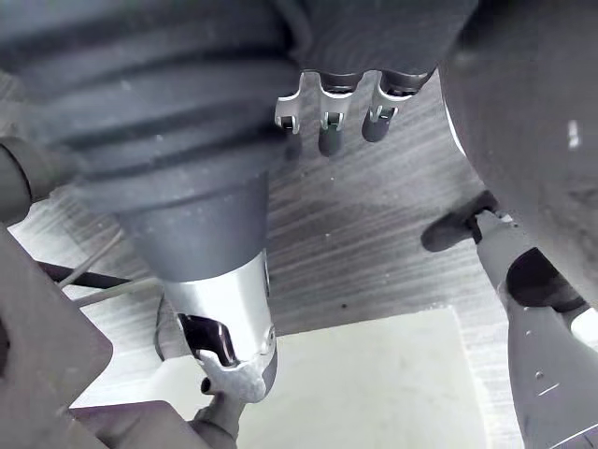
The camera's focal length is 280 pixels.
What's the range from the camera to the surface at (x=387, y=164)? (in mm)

Roughly 588 millimetres.

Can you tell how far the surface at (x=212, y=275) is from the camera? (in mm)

Roughly 63 millimetres.

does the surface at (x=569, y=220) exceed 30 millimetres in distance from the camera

yes

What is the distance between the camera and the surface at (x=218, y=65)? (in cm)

Roughly 4.5 centimetres from the viewpoint.

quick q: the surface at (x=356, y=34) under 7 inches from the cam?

yes

